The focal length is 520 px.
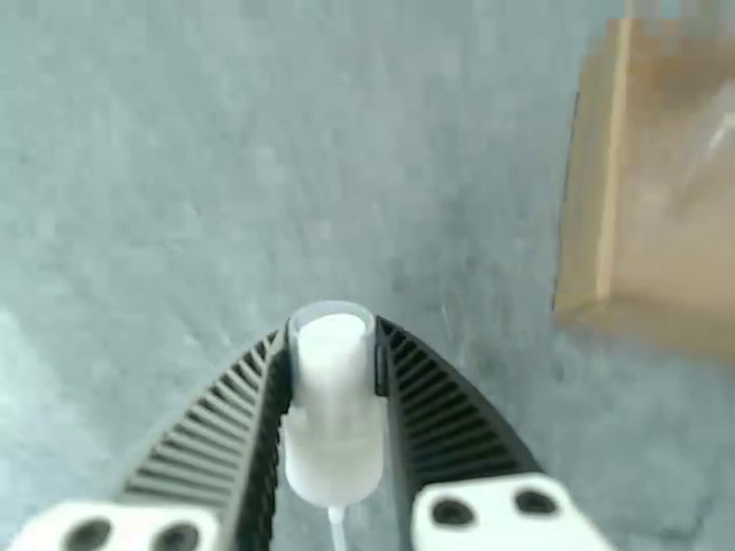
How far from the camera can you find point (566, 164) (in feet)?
1.041

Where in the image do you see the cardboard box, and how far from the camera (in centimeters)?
(643, 219), 30.5 centimeters

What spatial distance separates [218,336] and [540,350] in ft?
0.557

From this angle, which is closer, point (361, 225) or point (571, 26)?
point (361, 225)

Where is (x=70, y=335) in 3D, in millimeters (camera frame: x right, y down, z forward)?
(-154, 30, 271)

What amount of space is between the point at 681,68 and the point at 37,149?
380mm

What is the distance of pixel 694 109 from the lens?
30.7cm

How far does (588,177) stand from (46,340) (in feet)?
0.975

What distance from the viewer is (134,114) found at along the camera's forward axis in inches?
12.63

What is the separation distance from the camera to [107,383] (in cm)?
26.3

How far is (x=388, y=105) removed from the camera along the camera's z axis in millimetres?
329

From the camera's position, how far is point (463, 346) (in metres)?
0.274

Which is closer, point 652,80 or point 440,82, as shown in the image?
point 652,80

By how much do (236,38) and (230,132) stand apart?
73 millimetres

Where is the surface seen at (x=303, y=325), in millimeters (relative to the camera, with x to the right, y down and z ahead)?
(-15, 12, 125)

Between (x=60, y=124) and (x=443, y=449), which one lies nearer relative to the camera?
(x=443, y=449)

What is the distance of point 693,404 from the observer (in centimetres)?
26.7

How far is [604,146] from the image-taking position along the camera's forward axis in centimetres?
26.5
